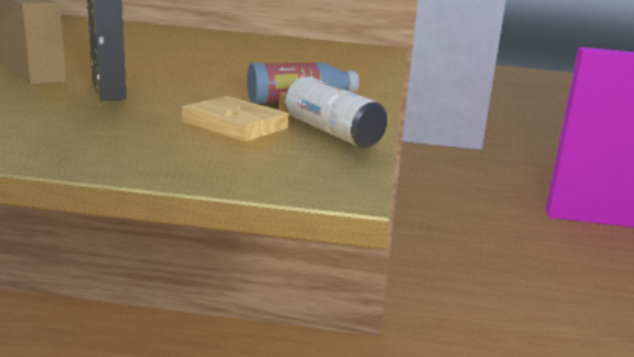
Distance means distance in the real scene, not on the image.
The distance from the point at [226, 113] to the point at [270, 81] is 100 mm.
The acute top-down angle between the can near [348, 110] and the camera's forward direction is 38 degrees.
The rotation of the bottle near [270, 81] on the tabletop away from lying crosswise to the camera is 20 degrees.
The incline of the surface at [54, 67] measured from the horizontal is 90 degrees.
